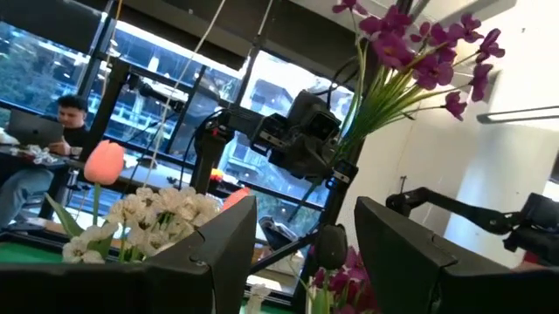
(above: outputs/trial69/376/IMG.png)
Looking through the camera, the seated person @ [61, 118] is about 2.23 meters away.
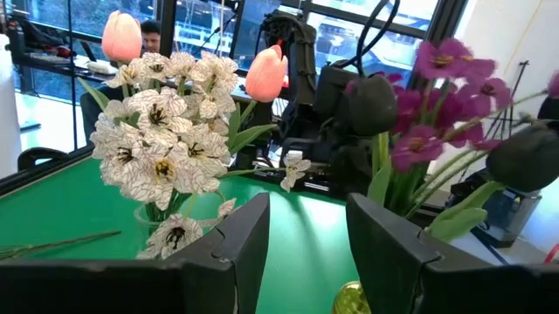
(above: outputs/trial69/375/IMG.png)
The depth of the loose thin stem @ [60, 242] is 0.42 meters.
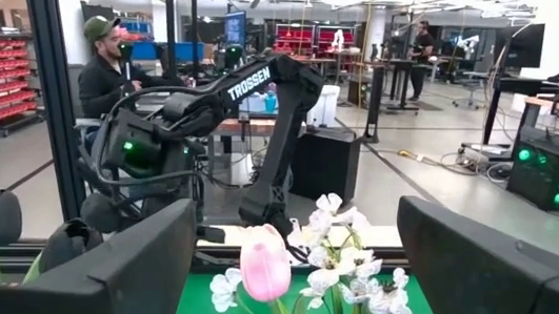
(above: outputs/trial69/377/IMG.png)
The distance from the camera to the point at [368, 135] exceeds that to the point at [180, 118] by 4.00 meters.
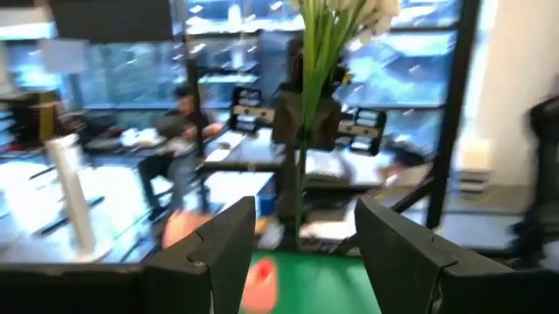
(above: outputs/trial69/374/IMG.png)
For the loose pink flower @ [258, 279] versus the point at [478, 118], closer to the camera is the loose pink flower @ [258, 279].
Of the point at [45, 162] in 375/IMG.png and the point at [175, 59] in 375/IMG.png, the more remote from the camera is the point at [45, 162] in 375/IMG.png.
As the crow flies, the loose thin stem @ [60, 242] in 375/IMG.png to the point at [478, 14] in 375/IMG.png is 3.43 meters.
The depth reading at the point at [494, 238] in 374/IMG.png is 2.35 meters.
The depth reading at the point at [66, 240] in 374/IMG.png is 2.38 meters.
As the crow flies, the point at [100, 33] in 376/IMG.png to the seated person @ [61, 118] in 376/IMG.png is 1.18 meters.
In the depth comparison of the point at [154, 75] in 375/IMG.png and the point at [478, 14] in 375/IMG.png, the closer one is the point at [154, 75] in 375/IMG.png.
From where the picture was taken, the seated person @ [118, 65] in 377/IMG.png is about 2.25 meters away.
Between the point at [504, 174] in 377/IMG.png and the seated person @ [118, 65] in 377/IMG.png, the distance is 3.54 meters.
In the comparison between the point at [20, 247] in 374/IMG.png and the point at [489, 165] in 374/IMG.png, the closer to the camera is the point at [20, 247] in 374/IMG.png.
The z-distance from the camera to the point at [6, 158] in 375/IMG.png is 1.94 meters.
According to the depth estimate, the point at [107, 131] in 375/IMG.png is 0.21 meters from the camera.
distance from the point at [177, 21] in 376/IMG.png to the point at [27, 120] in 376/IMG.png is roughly 1.77 meters
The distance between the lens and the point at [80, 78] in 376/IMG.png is 2.93 meters.
